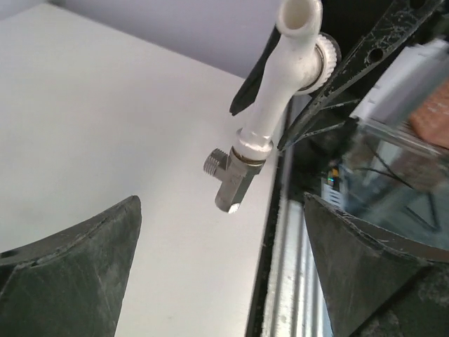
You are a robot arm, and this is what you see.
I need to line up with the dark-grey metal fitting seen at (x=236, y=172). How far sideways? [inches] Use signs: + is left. -0.4
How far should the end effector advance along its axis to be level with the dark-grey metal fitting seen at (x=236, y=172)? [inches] 1.6
